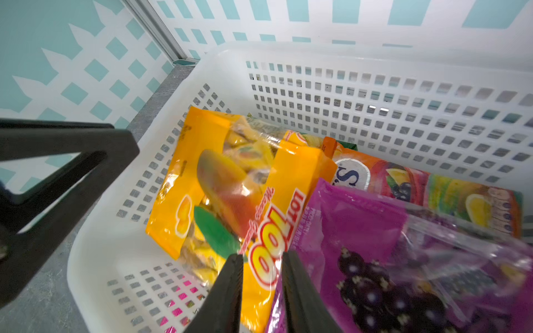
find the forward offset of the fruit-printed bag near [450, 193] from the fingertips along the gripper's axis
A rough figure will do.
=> The fruit-printed bag near [450, 193]: 7 cm.
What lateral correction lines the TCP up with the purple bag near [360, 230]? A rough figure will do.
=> 6 cm to the right.
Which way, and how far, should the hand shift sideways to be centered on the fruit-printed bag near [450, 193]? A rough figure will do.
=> 16 cm to the right to line up with the fruit-printed bag near [450, 193].
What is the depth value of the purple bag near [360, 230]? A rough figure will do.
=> 12 cm, roughly.
